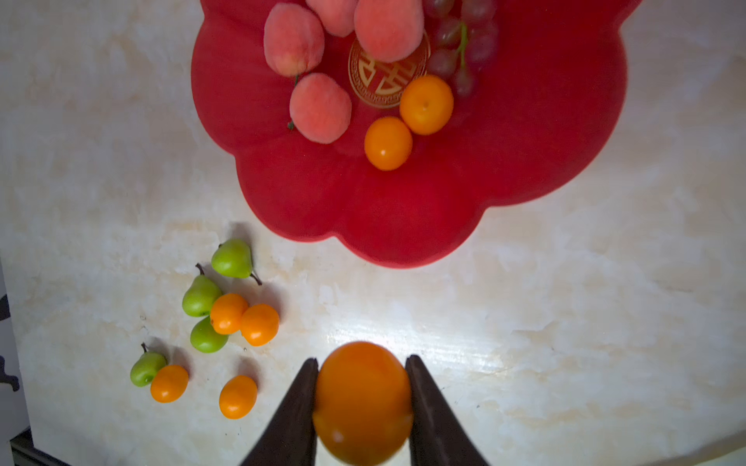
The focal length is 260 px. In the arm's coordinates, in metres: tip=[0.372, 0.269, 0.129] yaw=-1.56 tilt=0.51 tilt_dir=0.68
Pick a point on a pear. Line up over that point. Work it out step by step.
Pear: pixel (203, 292)
Going straight down, the gripper lands at: (361, 371)
Gap right in the image ≈ -0.186 m
Gap up in the image ≈ -0.020 m, ignoring height (the point only appears above the landing spot because of the viewpoint)
Image right, in the arm's axes = (cos(yaw), sin(yaw)) = (cos(-1.56), sin(-1.56)) = (0.011, -1.000)
Image up, in the arm's axes = (-sin(yaw), cos(yaw)) = (1.000, 0.011)
Move = gap right × image right + gap up × image up = -0.186 × (0.011, -1.000) + (-0.020) × (1.000, 0.011) = (-0.022, 0.186) m
New position = tip + move = (0.372, 0.269) + (-0.022, 0.186) = (0.350, 0.455) m
Distance to move = √((-0.022)² + 0.186²) = 0.187 m
Lined up already (within 0.02 m)? 0.187 ≥ 0.02, so no
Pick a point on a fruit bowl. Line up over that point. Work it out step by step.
Fruit bowl: pixel (522, 136)
Going straight down, the gripper lands at: (361, 371)
Gap right in the image ≈ 0.065 m
Gap up in the image ≈ 0.089 m
Image right, in the arm's axes = (cos(yaw), sin(yaw)) = (cos(-1.56), sin(-1.56)) = (0.011, -1.000)
Image up, in the arm's axes = (-sin(yaw), cos(yaw)) = (1.000, 0.011)
Move = gap right × image right + gap up × image up = 0.065 × (0.011, -1.000) + 0.089 × (1.000, 0.011) = (0.090, -0.064) m
New position = tip + move = (0.372, 0.269) + (0.090, -0.064) = (0.462, 0.205) m
Distance to move = √(0.090² + (-0.064)²) = 0.110 m
Lined up already (within 0.02 m)? 0.110 ≥ 0.02, so no
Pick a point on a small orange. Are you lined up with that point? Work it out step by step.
Small orange: pixel (239, 390)
Going straight down, the gripper lands at: (361, 371)
Gap right in the image ≈ -0.154 m
Gap up in the image ≈ -0.105 m
Image right, in the arm's axes = (cos(yaw), sin(yaw)) = (cos(-1.56), sin(-1.56)) = (0.011, -1.000)
Image up, in the arm's axes = (-sin(yaw), cos(yaw)) = (1.000, 0.011)
Move = gap right × image right + gap up × image up = -0.154 × (0.011, -1.000) + (-0.105) × (1.000, 0.011) = (-0.107, 0.153) m
New position = tip + move = (0.372, 0.269) + (-0.107, 0.153) = (0.265, 0.422) m
Distance to move = √((-0.107)² + 0.153²) = 0.187 m
Lined up (within 0.02 m)? 0.187 ≥ 0.02, so no
